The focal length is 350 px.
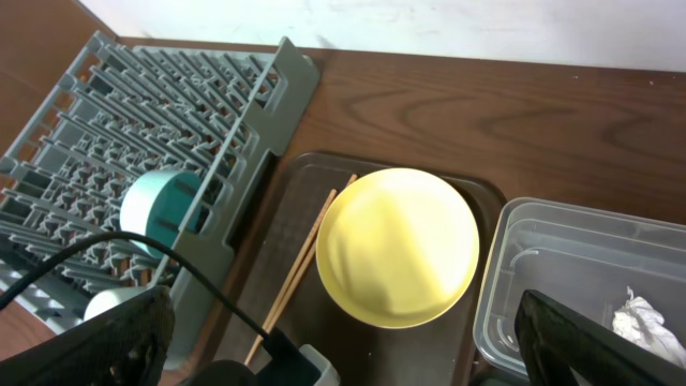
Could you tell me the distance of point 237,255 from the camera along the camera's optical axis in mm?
478

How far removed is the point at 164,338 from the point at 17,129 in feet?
3.082

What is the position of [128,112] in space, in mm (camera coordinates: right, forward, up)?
(-414, 675, 155)

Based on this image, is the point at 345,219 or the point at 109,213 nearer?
the point at 345,219

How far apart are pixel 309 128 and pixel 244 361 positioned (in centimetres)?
32.9

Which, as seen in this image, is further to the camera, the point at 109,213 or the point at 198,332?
the point at 109,213

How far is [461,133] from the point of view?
1.454 feet

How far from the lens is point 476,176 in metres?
0.414

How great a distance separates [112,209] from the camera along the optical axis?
583 millimetres

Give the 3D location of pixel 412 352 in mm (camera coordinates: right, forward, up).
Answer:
(75, 358, -166)

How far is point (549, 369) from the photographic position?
0.276 ft

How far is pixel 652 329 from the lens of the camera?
0.288 meters

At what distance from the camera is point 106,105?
706 millimetres

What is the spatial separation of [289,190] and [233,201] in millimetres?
79

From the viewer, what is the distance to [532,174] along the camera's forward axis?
39.3 cm

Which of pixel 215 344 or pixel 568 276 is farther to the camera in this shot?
pixel 215 344

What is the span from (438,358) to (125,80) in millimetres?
768
